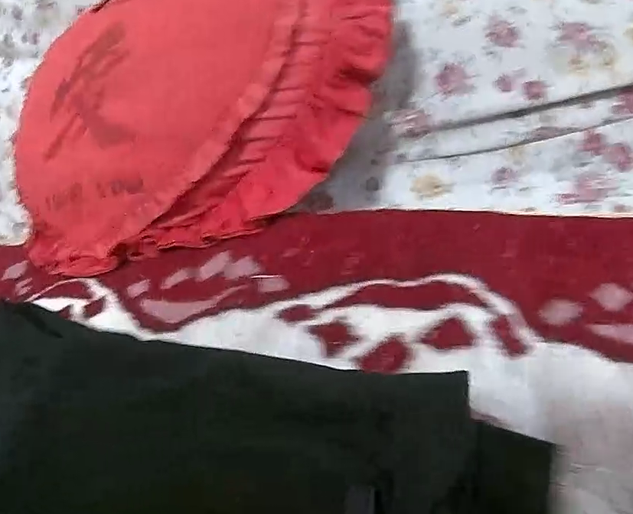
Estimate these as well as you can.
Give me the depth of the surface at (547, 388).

I'd estimate 16.7 cm.

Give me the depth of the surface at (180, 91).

I'd estimate 33.9 cm.

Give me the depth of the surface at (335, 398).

I'd estimate 15.1 cm.

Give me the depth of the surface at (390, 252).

I'd estimate 27.3 cm.

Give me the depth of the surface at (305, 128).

I'd estimate 33.9 cm.

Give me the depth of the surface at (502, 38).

I'd estimate 34.7 cm.

